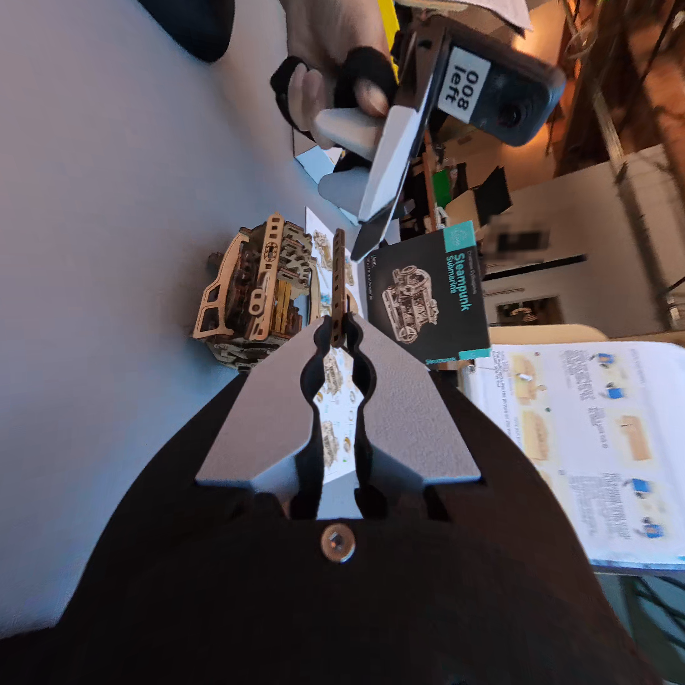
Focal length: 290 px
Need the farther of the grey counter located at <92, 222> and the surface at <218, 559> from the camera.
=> The grey counter located at <92, 222>.
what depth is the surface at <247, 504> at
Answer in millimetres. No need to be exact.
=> ~61 mm.
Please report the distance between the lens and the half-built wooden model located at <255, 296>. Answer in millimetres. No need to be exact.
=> ~141 mm.
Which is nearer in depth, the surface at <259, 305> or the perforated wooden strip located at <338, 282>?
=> The surface at <259, 305>.
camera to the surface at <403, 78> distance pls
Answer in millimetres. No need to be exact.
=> ~159 mm.
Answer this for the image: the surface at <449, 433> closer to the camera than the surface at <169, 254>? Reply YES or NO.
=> YES.
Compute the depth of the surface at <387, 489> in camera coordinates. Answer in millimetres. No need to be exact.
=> ~71 mm.
